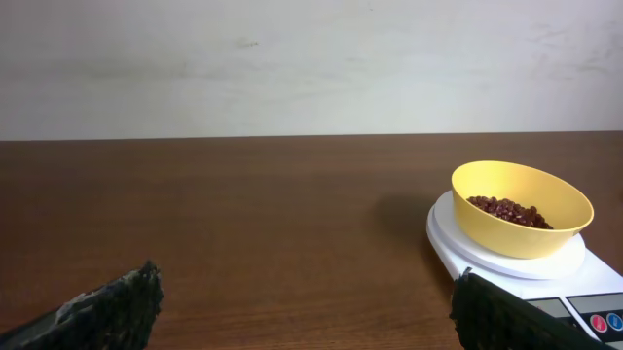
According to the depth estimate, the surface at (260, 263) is 0.332 m from the camera.
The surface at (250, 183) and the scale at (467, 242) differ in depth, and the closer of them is the scale at (467, 242).
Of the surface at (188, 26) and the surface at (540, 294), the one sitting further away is the surface at (188, 26).
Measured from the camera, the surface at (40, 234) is 0.361 m away.
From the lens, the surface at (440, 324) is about 0.275 m away.
